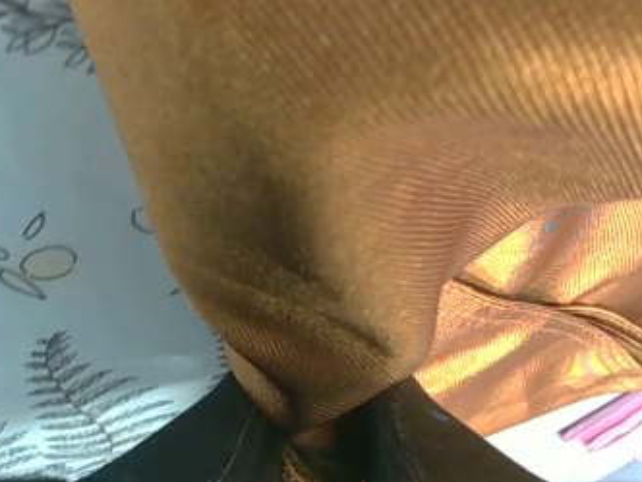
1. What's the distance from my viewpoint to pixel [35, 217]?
roughly 9.2 cm
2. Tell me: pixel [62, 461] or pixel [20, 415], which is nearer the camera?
pixel [20, 415]
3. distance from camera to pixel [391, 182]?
roughly 9.3 cm
